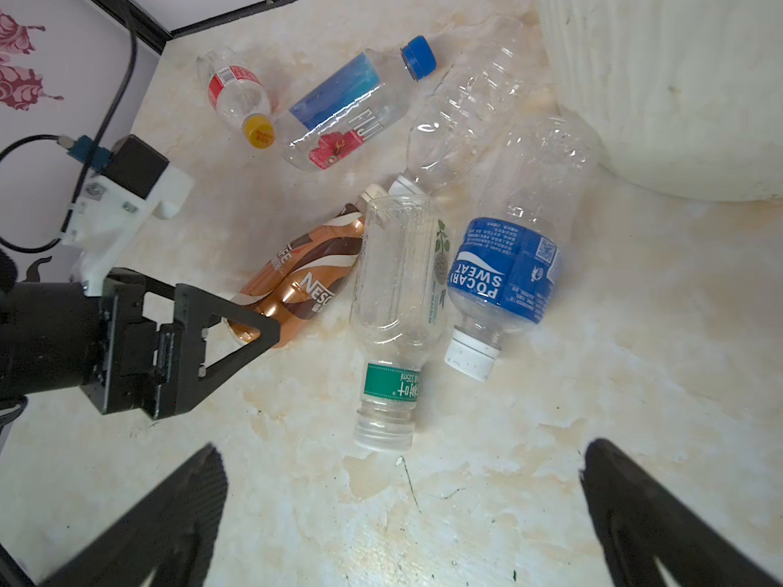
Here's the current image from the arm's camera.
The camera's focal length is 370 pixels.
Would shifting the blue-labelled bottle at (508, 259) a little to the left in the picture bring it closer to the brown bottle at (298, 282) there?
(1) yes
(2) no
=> 1
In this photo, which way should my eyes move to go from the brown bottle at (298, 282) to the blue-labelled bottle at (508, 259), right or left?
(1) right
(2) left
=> 1
